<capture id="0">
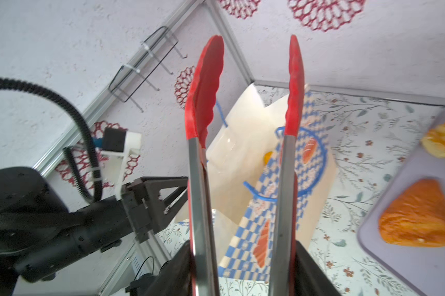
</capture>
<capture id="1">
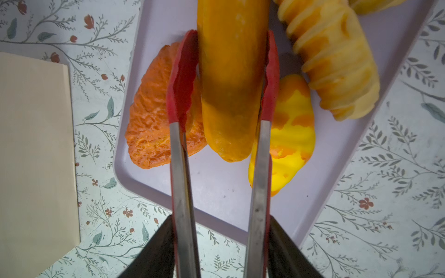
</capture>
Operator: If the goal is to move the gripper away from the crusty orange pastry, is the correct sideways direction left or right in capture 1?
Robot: right
